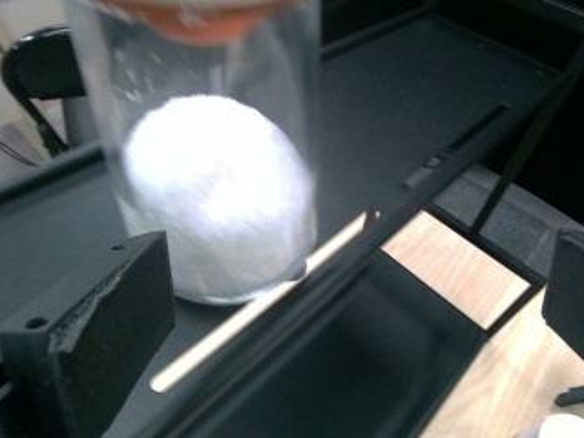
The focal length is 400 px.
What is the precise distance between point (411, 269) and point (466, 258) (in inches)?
3.37

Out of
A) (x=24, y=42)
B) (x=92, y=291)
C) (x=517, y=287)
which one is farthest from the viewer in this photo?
(x=24, y=42)

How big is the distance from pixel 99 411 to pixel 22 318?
0.073 feet

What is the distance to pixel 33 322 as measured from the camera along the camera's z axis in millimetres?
63

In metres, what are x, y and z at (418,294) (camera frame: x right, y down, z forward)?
(0.165, 0.099, 0.505)

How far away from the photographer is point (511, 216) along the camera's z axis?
1.610 m

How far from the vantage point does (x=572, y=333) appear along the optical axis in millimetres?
86

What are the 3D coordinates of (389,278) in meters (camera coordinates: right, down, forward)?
(0.131, 0.079, 0.521)

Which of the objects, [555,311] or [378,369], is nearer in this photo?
[555,311]

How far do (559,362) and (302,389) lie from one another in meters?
0.315

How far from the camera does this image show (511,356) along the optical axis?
46.0 cm

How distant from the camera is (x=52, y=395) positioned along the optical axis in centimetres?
6.1

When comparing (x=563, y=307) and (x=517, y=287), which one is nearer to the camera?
(x=563, y=307)

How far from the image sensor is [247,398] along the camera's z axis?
16.34 inches

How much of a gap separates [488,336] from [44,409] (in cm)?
50.5

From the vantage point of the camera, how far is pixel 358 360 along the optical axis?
1.463 ft

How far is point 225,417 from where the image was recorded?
1.326 ft
